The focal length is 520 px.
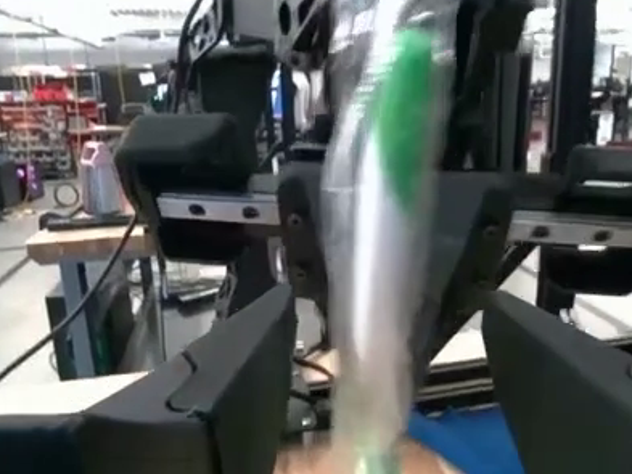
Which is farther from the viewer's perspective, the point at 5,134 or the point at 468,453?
the point at 5,134

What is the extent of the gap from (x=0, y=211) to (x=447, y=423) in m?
5.590

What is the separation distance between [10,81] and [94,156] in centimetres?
400.4

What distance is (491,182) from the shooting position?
152mm

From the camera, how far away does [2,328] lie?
119.14 inches

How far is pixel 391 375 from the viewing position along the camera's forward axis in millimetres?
127

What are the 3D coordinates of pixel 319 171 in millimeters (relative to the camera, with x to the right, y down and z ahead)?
(1, -21, 163)

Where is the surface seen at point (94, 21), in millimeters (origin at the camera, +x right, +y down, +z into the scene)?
(-2049, -1998, 4881)

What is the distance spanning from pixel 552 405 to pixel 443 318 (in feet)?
0.278

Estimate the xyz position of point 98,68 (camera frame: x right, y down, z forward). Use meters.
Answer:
(-2.056, -1.607, 5.020)

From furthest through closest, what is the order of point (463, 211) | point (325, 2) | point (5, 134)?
point (5, 134)
point (325, 2)
point (463, 211)

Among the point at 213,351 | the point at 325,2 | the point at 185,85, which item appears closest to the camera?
the point at 213,351

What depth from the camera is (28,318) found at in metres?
3.135

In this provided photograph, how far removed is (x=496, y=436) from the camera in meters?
0.554

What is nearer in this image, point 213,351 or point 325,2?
point 213,351

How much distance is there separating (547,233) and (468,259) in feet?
0.120

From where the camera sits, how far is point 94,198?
1753 millimetres

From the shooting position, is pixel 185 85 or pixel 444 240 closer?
pixel 444 240

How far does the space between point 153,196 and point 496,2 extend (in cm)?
13.0

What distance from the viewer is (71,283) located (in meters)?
1.641

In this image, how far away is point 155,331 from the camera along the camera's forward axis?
2.457 metres

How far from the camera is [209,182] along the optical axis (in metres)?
0.192

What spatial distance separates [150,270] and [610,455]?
2.719 m
